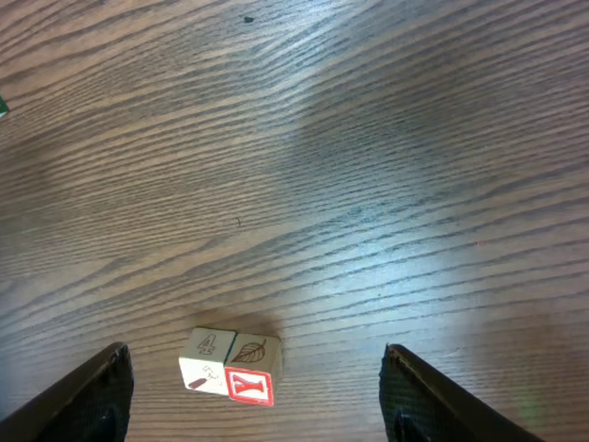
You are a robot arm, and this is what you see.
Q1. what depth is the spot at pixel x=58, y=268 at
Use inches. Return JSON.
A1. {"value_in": 10.6}

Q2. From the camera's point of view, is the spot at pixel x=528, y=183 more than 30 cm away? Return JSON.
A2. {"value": false}

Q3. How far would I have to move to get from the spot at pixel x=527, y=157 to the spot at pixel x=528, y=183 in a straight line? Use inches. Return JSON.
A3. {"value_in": 0.5}

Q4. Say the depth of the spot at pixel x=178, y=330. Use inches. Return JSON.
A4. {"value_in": 11.0}

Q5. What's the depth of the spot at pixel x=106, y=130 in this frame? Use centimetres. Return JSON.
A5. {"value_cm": 21.2}

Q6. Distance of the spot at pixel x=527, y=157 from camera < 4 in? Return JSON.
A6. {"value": false}

